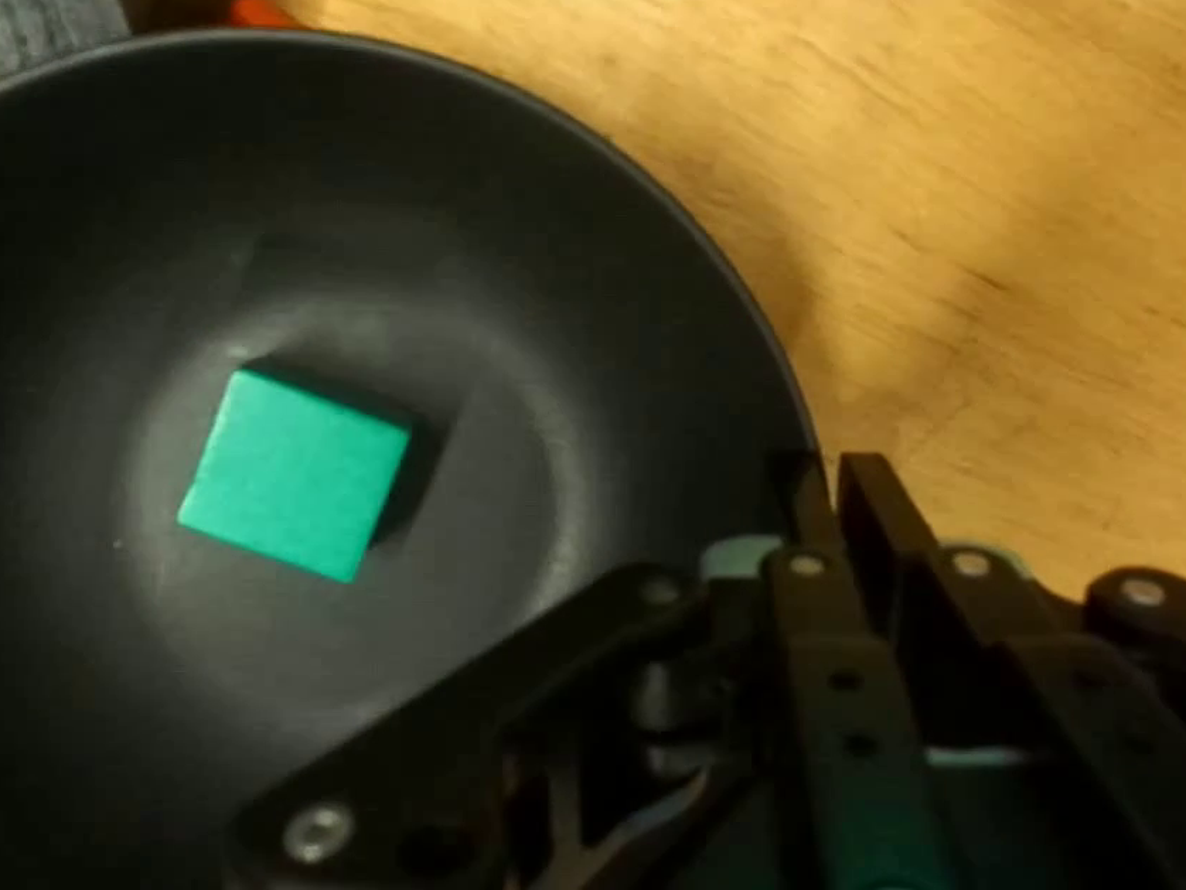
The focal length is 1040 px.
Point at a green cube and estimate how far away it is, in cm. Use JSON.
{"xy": [302, 456], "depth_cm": 19.6}
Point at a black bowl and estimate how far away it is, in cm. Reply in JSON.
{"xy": [37, 675], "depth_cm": 18.9}
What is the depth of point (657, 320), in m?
0.178
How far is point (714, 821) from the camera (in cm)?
8.9
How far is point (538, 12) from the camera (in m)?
0.206
